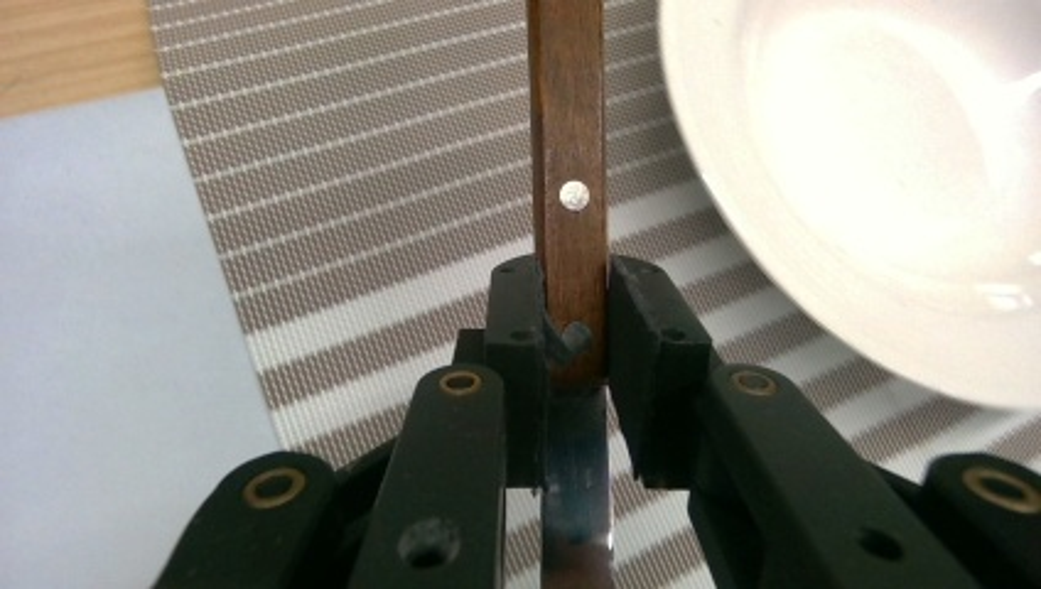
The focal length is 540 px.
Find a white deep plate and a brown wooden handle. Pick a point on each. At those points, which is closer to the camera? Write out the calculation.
White deep plate: pixel (858, 104), depth ≈ 20.6 cm
Brown wooden handle: pixel (568, 288), depth ≈ 9.7 cm
Comparison: 9.7 < 20.6
Answer: brown wooden handle
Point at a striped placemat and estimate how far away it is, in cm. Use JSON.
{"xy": [349, 104], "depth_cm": 17.7}
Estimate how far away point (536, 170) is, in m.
0.098
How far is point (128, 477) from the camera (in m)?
0.140
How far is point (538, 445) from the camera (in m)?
0.078
